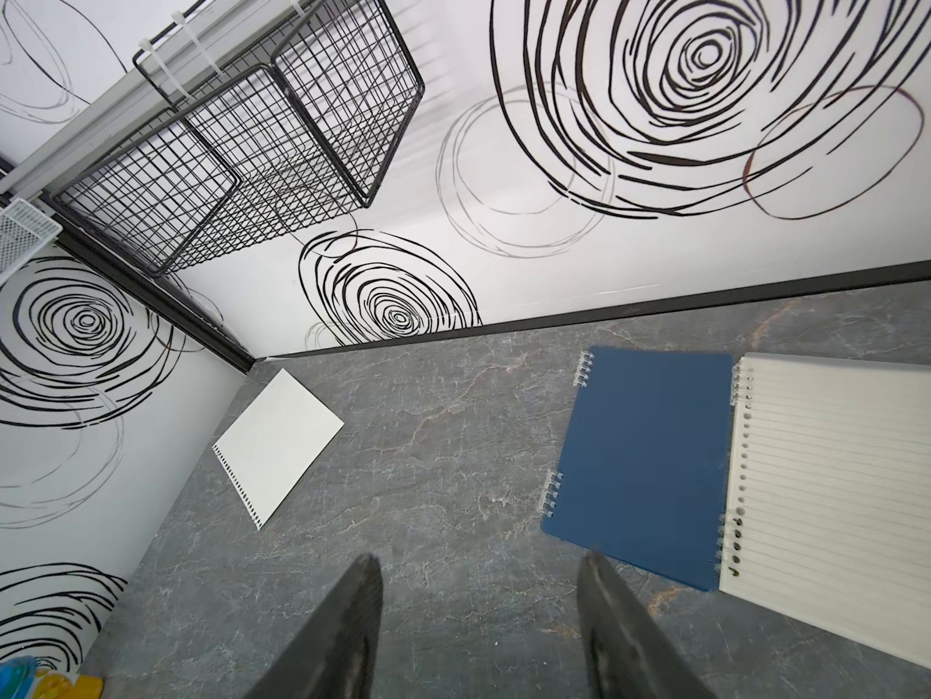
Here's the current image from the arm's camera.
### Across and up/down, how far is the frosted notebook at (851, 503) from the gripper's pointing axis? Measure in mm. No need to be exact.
right 289, then down 149

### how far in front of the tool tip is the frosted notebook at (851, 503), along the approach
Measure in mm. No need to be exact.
161

